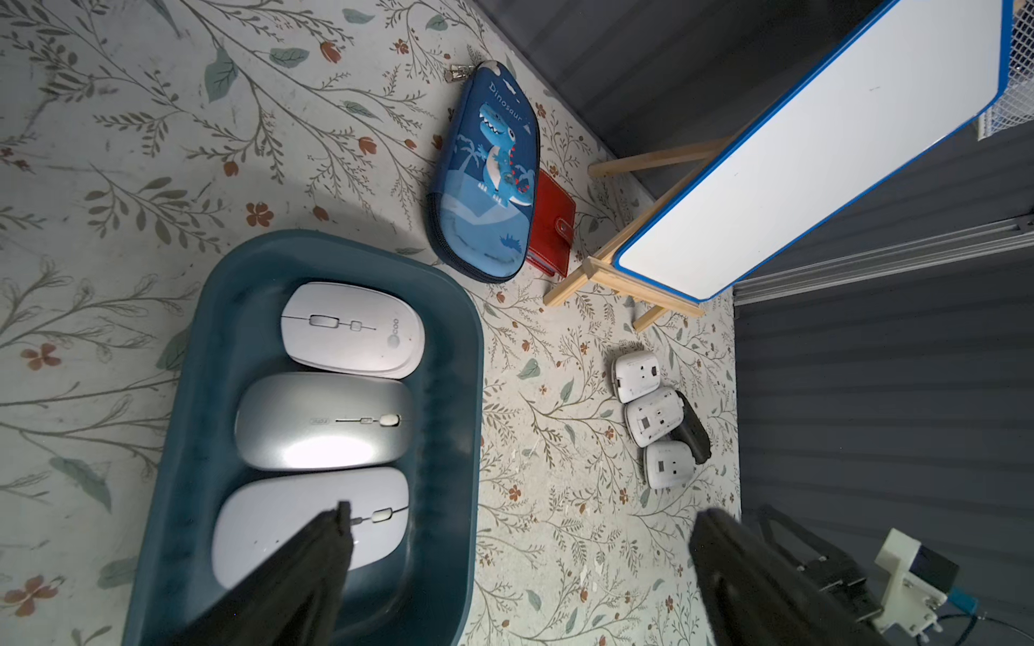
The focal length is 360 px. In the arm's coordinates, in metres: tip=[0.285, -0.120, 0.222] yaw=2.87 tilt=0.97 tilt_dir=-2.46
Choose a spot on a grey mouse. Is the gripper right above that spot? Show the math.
Grey mouse: at (314, 420)
Where the gripper would land: (327, 470)
Gap right in the picture ≈ -0.014 m
Gap up in the picture ≈ 0.029 m
Picture right, in the arm's axes = (cos(yaw), sin(yaw)) = (cos(2.87), sin(2.87)) = (-0.963, 0.268)
Picture up, in the arm's axes = (-sin(yaw), cos(yaw)) = (-0.268, -0.963)
Move = gap right × picture right + gap up × picture up = -0.014 × (-0.963, 0.268) + 0.029 × (-0.268, -0.963) = (0.006, -0.032) m
Goal = tip + move = (0.285, -0.120) + (0.006, -0.032) = (0.291, -0.152) m
Distance to move = √(0.006² + (-0.032)²) = 0.033 m
Lined up (within 0.02 m)? 0.033 ≥ 0.02, so no
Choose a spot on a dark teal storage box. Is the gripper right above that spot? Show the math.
Dark teal storage box: at (407, 595)
Where the gripper would land: (327, 470)
Gap right in the picture ≈ 0.069 m
Gap up in the picture ≈ -0.087 m
Picture right, in the arm's axes = (cos(yaw), sin(yaw)) = (cos(2.87), sin(2.87)) = (-0.963, 0.268)
Picture up, in the arm's axes = (-sin(yaw), cos(yaw)) = (-0.268, -0.963)
Move = gap right × picture right + gap up × picture up = 0.069 × (-0.963, 0.268) + (-0.087) × (-0.268, -0.963) = (-0.043, 0.102) m
Goal = tip + move = (0.285, -0.120) + (-0.043, 0.102) = (0.242, -0.018) m
Distance to move = √((-0.043)² + 0.102²) = 0.111 m
Lined up (within 0.02 m)? 0.111 ≥ 0.02, so no
